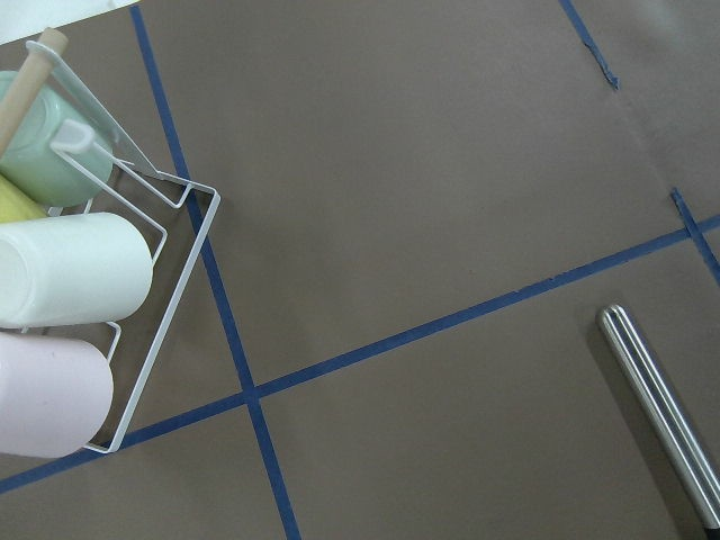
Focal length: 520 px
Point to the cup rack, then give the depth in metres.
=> (168,316), 0.431 m
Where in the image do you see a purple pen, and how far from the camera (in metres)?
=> I don't see any purple pen in this image.
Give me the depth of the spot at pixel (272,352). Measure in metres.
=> ~0.426 m
